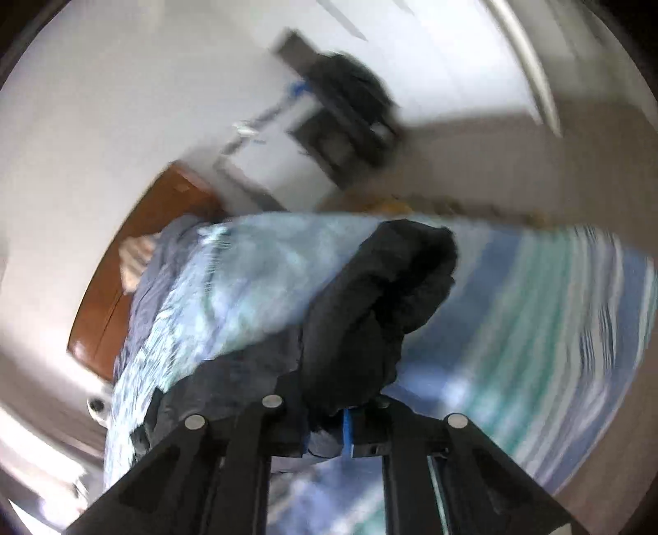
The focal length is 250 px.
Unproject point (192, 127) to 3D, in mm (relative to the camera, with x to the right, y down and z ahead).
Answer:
(-1044, -1237, 1517)

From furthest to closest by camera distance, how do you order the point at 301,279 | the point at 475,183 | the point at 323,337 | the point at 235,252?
1. the point at 475,183
2. the point at 235,252
3. the point at 301,279
4. the point at 323,337

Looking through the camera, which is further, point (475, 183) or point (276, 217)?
point (475, 183)

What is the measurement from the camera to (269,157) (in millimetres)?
1509

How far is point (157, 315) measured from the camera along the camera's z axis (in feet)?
3.946

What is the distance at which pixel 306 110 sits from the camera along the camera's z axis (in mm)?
1531

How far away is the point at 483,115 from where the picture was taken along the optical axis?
3.824 feet

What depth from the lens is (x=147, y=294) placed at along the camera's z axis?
4.376 feet

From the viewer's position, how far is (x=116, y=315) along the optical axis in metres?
1.416

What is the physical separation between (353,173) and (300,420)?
6.716ft

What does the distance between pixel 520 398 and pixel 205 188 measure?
1.966 m

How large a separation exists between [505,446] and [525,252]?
179 mm

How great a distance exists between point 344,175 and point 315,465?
2114 millimetres

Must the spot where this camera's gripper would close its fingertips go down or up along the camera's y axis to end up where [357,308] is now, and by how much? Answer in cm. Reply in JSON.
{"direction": "up", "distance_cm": 2.9}

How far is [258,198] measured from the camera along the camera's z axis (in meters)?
1.832

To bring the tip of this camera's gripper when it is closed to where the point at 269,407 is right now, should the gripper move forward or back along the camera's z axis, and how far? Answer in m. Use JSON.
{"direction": "back", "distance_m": 0.054}

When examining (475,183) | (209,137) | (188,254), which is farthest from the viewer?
(209,137)

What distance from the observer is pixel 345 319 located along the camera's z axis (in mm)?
81

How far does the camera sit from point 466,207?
0.945m

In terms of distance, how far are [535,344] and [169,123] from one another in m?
2.271

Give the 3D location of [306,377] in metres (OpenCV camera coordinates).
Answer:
(-0.006, 0.032, 0.082)

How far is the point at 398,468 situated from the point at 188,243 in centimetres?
158.2

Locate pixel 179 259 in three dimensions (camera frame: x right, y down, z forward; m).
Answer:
(-0.864, -0.149, 1.319)

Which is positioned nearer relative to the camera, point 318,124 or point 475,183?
point 475,183

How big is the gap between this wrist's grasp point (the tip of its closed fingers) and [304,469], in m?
0.143

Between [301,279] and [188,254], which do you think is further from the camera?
[188,254]

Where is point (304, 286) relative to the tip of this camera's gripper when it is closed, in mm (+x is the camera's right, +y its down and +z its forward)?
(-32, -34, 252)
